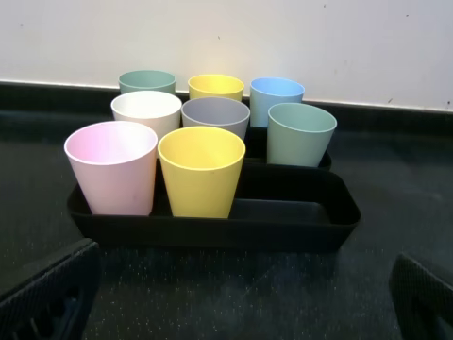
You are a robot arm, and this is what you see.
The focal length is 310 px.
Tell me if the pale lilac cup at column 109, row 147 is wider than 0.033 m.
yes
Calculate the distance from the yellow cup at column 202, row 150 to the pale lilac cup at column 109, row 147. (in m) Just the number.
0.087
Width of the yellow cup at column 202, row 150 greater than 0.13 m?
no
distance camera the black tray at column 294, row 212
(in m) Just the number.
0.334
Depth to the pale lilac cup at column 109, row 147, please. (in m) Just the number.
0.289
